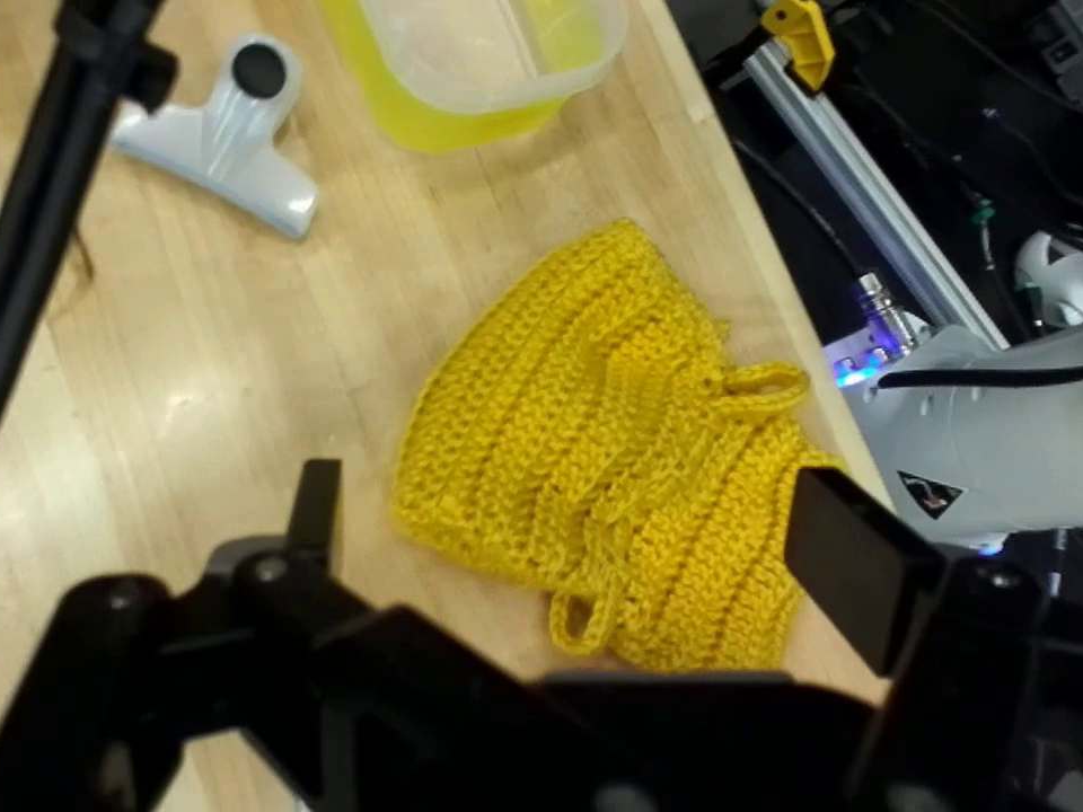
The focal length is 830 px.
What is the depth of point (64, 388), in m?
0.326
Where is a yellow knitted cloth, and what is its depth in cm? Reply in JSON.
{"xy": [606, 449], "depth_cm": 33.7}
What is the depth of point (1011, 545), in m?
0.650
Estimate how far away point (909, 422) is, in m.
0.525
